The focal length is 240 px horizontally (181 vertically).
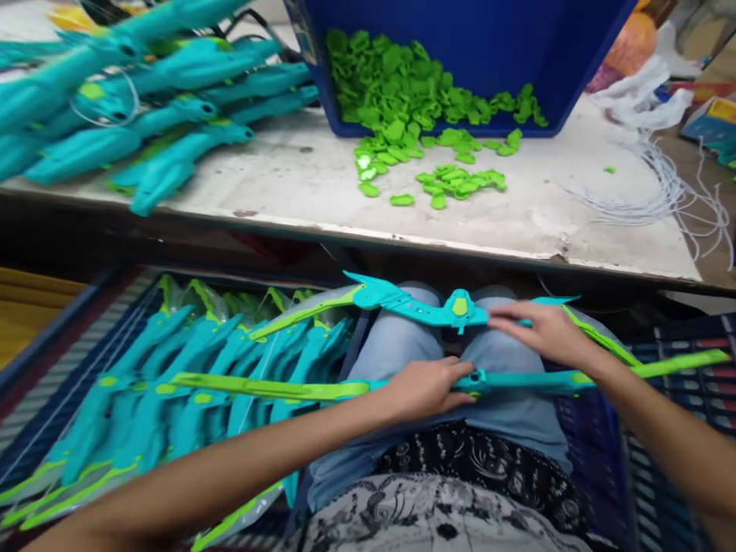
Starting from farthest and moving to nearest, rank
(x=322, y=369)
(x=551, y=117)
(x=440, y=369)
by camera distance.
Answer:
(x=322, y=369)
(x=551, y=117)
(x=440, y=369)

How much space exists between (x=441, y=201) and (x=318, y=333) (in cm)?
48.5

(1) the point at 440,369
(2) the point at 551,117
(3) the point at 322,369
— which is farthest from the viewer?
(3) the point at 322,369

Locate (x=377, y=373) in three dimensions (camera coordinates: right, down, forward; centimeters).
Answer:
(1.7, 20.0, 39.3)

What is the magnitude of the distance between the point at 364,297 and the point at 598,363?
1.107 ft

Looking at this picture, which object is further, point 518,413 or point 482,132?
point 482,132

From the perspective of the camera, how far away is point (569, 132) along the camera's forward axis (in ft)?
1.42

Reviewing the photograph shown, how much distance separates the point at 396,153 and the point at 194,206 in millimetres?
329

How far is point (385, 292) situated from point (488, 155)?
40.6 centimetres

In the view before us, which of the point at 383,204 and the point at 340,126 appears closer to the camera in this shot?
the point at 383,204

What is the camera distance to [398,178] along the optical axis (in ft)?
1.42

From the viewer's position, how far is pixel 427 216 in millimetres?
382

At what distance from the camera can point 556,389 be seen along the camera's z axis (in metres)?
0.29

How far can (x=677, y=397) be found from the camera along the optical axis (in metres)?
0.29

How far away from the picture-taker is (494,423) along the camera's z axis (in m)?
0.31

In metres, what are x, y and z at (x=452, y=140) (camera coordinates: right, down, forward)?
(0.161, -0.353, 0.456)

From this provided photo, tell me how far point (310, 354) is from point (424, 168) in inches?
22.67

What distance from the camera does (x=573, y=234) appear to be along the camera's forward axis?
0.32m

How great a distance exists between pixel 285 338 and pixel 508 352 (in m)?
0.55

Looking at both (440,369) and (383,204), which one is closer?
(440,369)

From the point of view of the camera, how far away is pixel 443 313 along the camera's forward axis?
38.6 centimetres

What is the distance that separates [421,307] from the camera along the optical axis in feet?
1.32

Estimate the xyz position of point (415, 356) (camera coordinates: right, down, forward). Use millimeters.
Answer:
(77, 176, 396)
